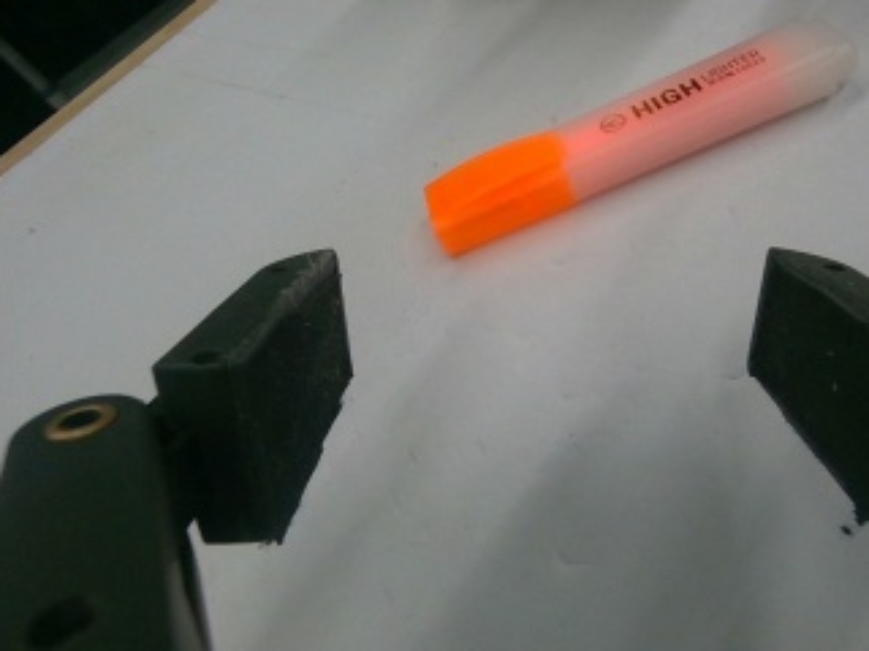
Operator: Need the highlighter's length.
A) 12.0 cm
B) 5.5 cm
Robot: A)
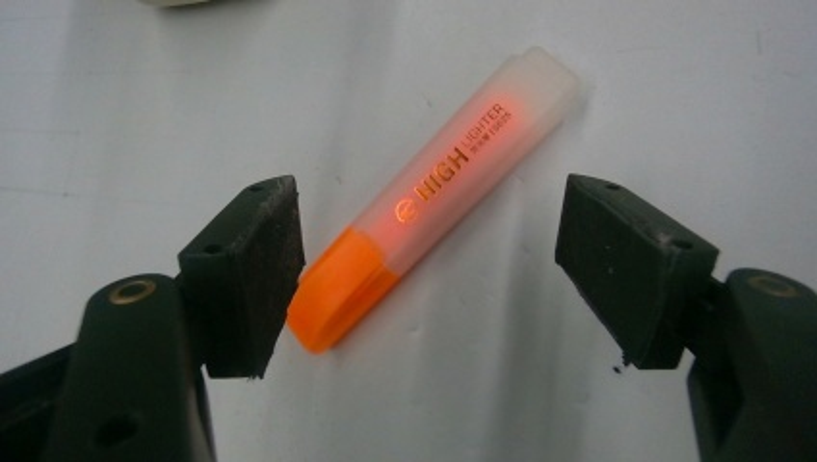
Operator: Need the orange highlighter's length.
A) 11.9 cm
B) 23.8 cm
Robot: A)
